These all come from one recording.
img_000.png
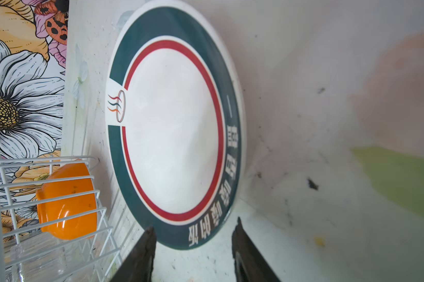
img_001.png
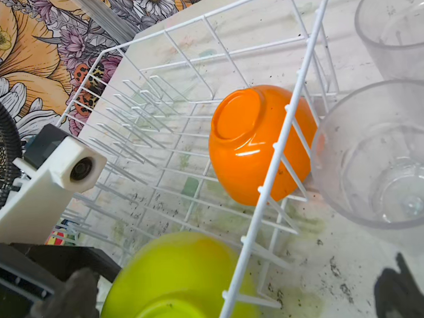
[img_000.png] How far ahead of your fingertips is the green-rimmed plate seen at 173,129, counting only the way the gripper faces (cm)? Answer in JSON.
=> {"estimate_cm": 6.6}
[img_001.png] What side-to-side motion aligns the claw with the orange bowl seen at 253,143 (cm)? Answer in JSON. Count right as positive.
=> {"right_cm": 1.9}
